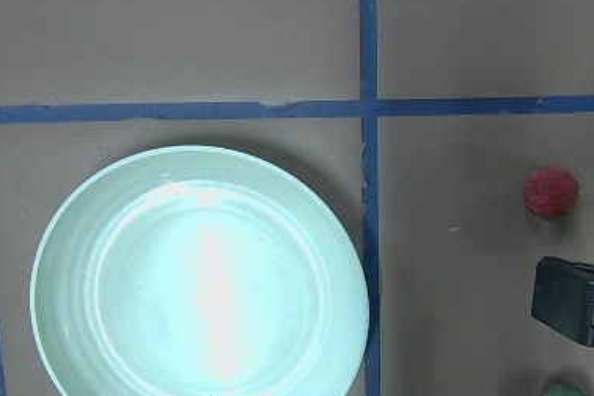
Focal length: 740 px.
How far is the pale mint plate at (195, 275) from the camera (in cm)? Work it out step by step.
True span ≈ 19.6 cm
Opposite edges: (32, 282), (366, 324)
Span in pixels = sqrt((366 - 32)^2 + (324 - 282)^2) = 337 px
Distance from the camera = focal length * true span / span in pixels = 740 * 19.6 / 337 = 43.0 cm
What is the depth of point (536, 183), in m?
0.43
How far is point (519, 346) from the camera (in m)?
0.46
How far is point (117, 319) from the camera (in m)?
0.45
